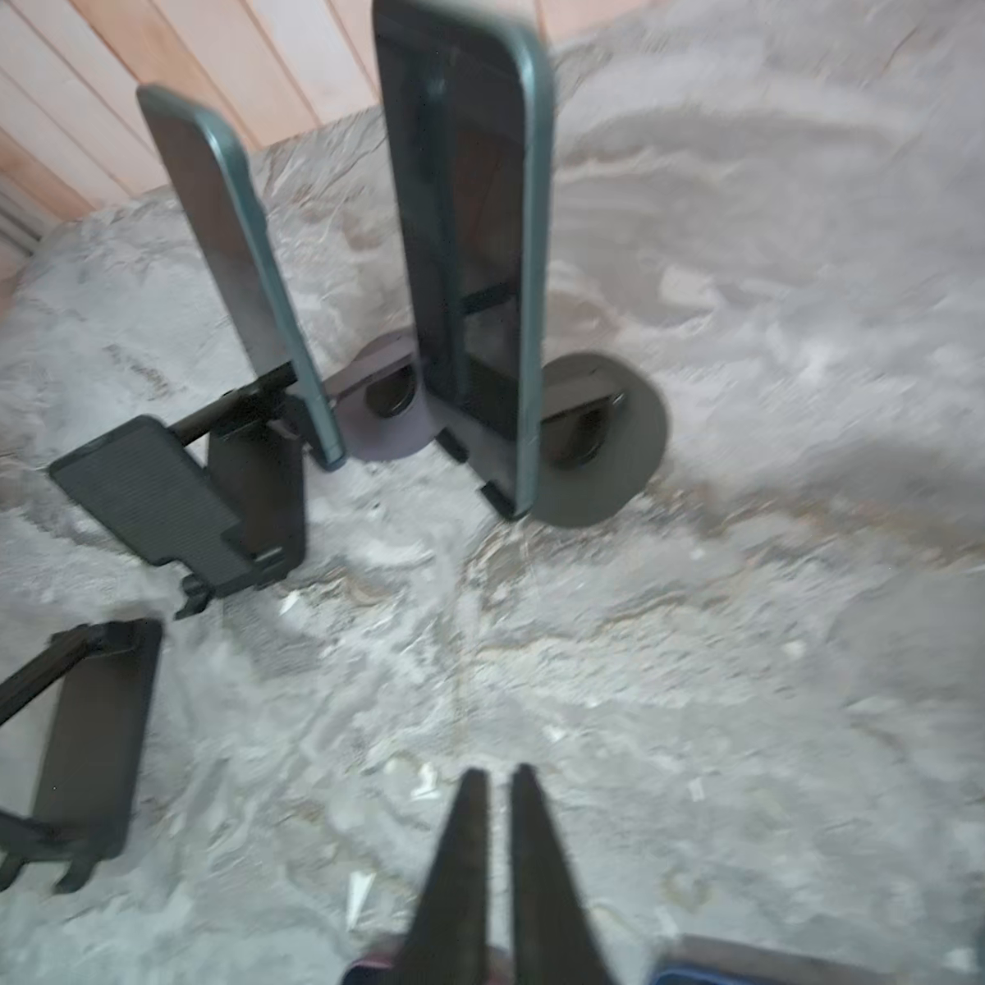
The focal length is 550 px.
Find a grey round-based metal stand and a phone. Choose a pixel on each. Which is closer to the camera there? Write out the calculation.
Grey round-based metal stand: pixel (603, 446), depth: about 25.6 cm
Phone: pixel (193, 135), depth: about 18.2 cm
Depths: 18.2 < 25.6
Closer to the camera: phone
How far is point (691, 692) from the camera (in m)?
0.207
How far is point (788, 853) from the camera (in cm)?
17.9
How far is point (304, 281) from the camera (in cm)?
39.5
